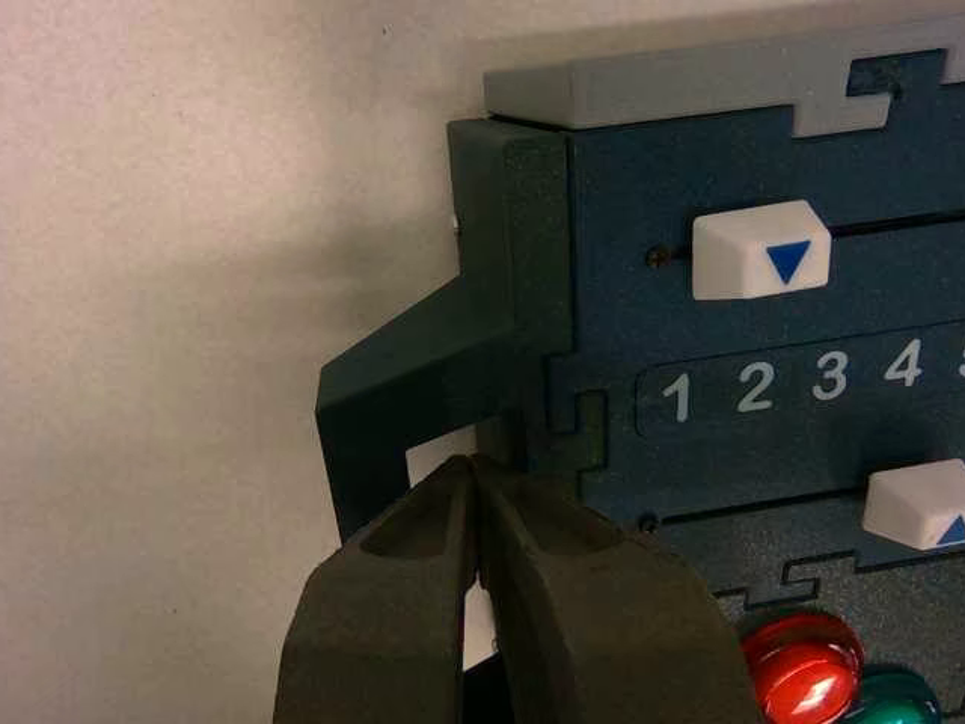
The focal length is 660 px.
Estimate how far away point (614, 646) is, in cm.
7.0
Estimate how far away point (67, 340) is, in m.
0.185
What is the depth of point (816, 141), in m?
0.094
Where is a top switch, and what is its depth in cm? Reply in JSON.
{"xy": [760, 248], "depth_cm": 9.0}
